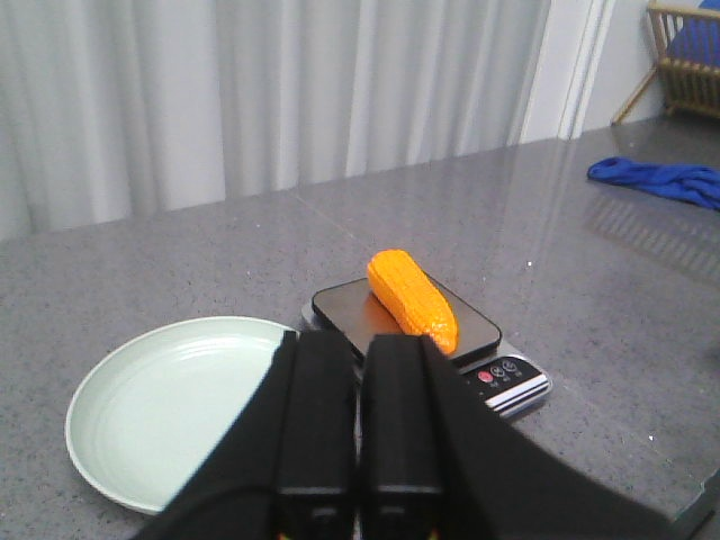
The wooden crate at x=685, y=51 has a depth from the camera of 125.3 cm.
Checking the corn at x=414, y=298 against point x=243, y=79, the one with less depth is the corn at x=414, y=298.
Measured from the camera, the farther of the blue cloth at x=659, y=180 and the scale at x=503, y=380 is the blue cloth.
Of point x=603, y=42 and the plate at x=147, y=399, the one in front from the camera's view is the plate at x=147, y=399.
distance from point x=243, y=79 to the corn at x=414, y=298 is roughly 46.3 cm
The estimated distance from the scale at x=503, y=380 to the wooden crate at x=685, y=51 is 114.4 cm.
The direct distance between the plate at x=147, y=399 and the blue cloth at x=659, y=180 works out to 87.1 cm.
